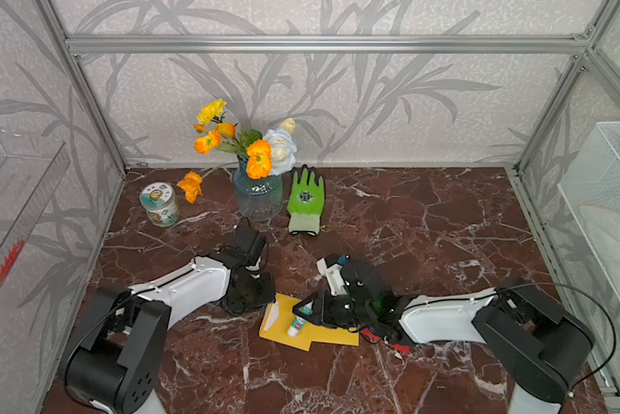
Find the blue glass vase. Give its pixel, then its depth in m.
(249, 190), 1.029 m
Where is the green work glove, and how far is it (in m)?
(305, 204), 1.135 m
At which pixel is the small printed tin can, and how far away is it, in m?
(160, 204), 1.050 m
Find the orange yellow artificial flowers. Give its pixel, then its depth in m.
(273, 152), 0.797 m
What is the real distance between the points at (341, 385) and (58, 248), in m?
0.707
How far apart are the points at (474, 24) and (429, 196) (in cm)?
44.5
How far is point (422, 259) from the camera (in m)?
1.035
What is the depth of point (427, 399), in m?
0.828
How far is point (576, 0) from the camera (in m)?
0.907
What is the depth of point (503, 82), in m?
1.072
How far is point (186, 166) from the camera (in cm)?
124.7
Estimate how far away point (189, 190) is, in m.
0.844
